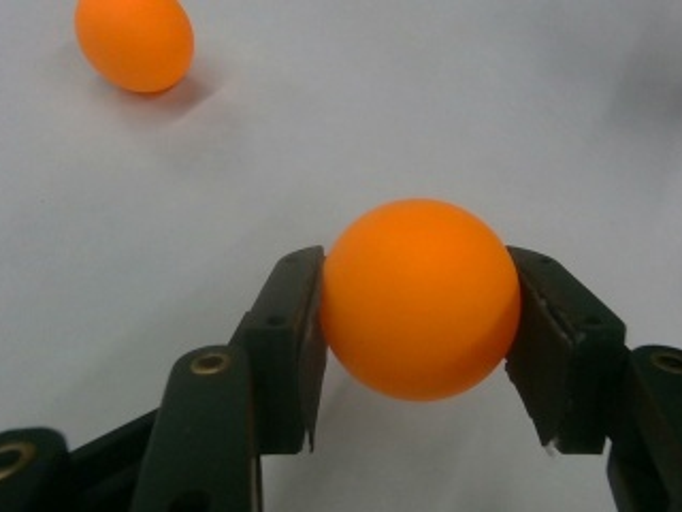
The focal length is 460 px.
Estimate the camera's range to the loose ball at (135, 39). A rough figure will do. 0.17 m
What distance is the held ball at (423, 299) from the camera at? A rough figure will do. 0.07 m
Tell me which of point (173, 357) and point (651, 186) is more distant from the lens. Point (651, 186)
